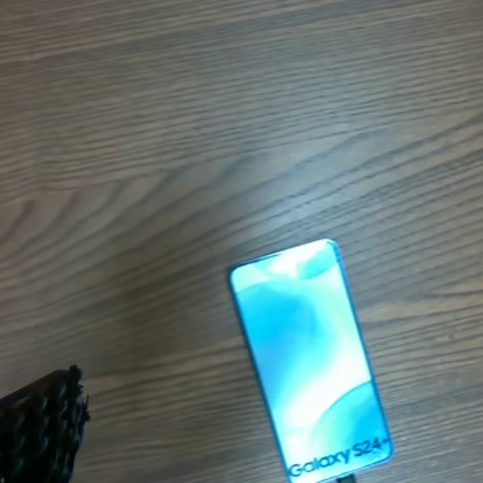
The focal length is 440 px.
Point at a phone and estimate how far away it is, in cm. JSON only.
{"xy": [289, 286], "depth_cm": 29.0}
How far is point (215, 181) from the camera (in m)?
0.294
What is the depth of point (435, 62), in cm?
30.8
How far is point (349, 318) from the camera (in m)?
0.293
